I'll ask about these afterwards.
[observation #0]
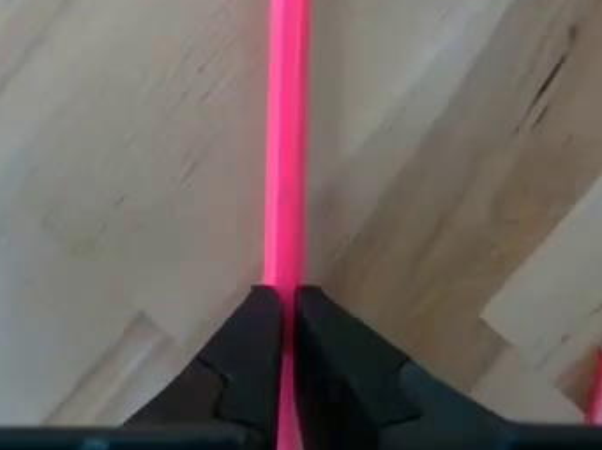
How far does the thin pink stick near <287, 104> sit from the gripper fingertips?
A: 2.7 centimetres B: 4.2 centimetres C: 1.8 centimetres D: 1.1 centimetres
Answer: B
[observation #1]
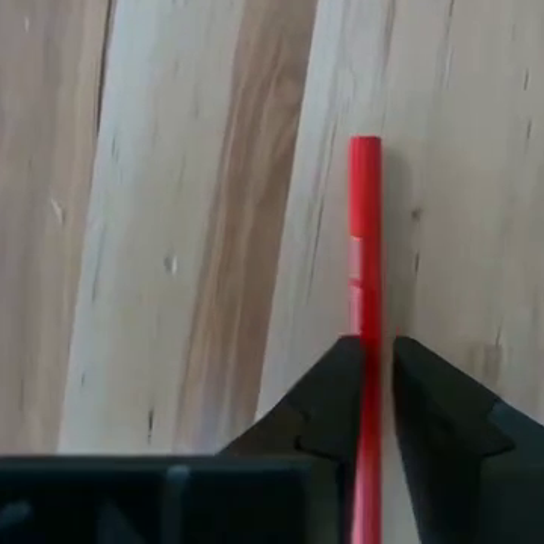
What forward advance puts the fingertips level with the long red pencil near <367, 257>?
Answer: 0.6 centimetres
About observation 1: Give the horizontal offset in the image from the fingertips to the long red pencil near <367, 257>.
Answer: Left: 0.4 centimetres
